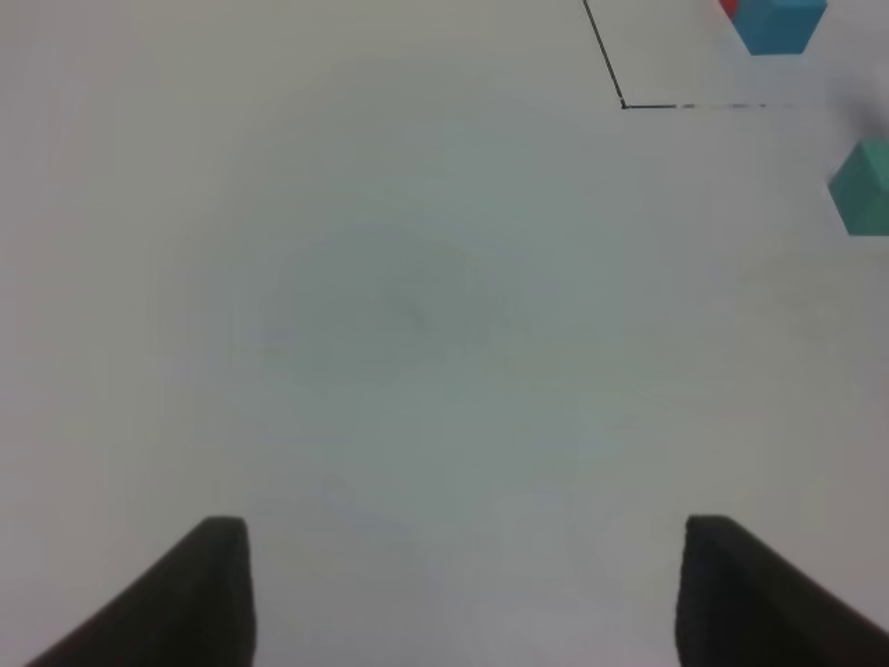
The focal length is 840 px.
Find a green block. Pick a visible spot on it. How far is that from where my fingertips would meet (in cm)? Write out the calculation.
Where the fingertips would meet: at (475, 544), depth ≈ 12.4 cm
Green block: at (863, 184), depth ≈ 49.2 cm
Ahead = object depth - fingertip depth = 49.2 - 12.4 = 36.8 cm
Right of the fingertips ≈ 23.4 cm
Down from the fingertips ≈ -12.0 cm
Straight-line distance = √(ahead² + right² + down²) = √(36.8² + 23.4² + (-12.0)²) = 45.2 cm
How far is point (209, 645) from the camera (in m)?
0.10
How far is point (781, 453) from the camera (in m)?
0.41
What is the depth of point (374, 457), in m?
0.38
